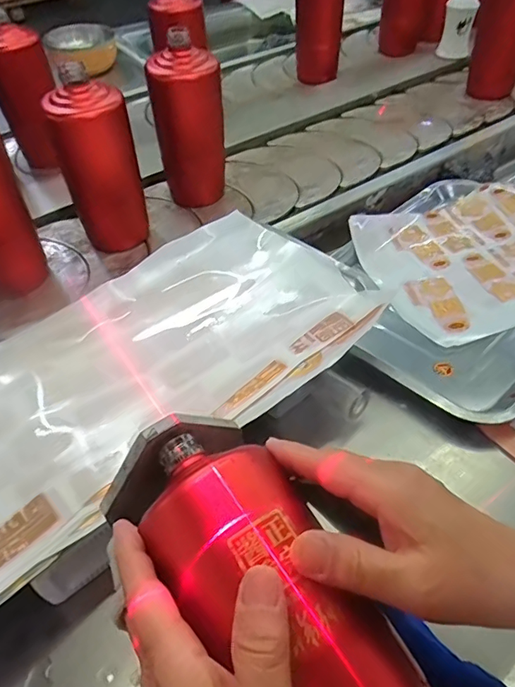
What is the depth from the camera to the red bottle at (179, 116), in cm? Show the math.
Opposite edges: (174, 26), (208, 206)
Actual size across the line of sight ≈ 22.1 cm
Size in the image = sqrt((208 - 174)^2 + (206 - 26)^2) = 183 px
Focal length ≈ 490 px
Distance from the camera = focal length * actual size / size in the image = 490 * 22.1 / 183 = 59.2 cm
